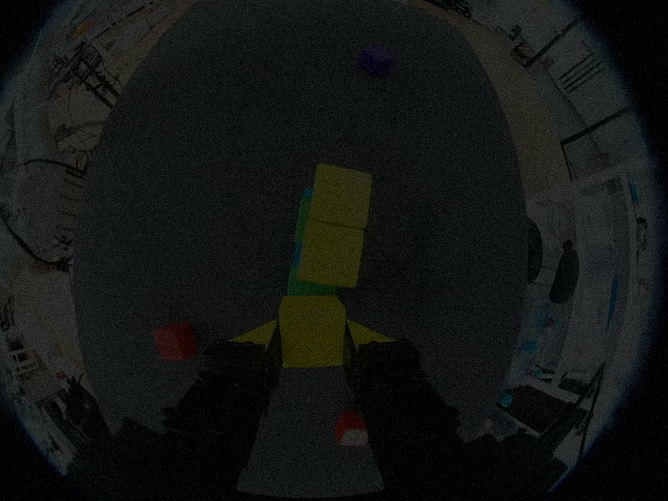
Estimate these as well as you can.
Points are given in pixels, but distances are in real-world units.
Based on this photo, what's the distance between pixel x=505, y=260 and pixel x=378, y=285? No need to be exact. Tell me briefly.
About 186 millimetres, straight-line.

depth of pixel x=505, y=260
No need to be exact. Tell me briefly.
209 millimetres.

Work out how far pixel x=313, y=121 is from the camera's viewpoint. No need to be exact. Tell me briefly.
Pixel x=313, y=121 sits about 205 millimetres away.

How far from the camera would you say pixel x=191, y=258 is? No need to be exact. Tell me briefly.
About 187 millimetres from the camera.

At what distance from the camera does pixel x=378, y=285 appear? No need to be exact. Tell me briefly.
Pixel x=378, y=285 sits about 197 millimetres away.

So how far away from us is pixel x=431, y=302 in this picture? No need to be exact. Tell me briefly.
Its depth is about 199 millimetres.

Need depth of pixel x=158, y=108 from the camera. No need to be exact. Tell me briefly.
Its depth is about 194 millimetres.

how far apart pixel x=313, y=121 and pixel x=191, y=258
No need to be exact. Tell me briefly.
Estimated: 184 millimetres.

